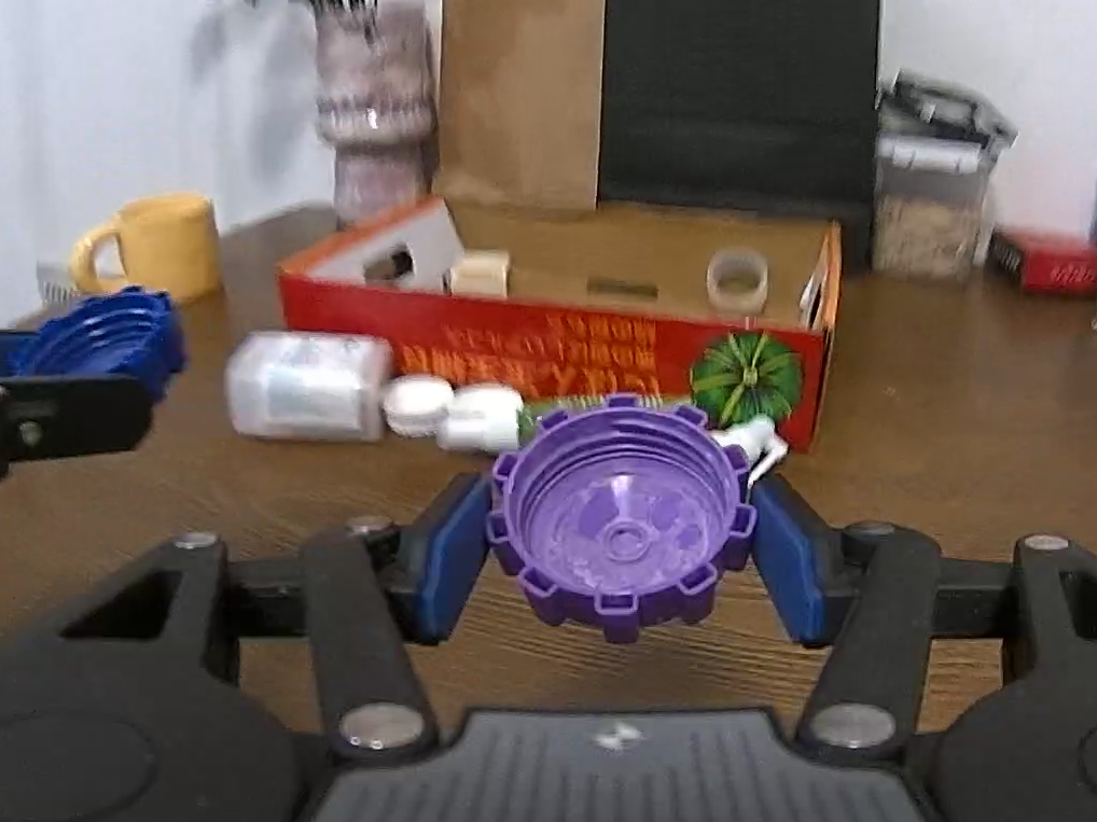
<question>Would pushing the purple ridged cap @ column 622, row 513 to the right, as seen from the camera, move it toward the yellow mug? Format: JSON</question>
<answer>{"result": "no"}</answer>
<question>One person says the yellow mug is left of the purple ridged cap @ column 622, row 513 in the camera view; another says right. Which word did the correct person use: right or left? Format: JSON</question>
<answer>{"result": "left"}</answer>
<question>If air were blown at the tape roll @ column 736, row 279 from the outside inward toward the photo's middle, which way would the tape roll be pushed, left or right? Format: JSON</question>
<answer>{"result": "left"}</answer>
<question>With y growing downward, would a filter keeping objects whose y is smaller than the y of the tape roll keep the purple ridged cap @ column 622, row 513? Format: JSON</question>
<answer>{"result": "no"}</answer>
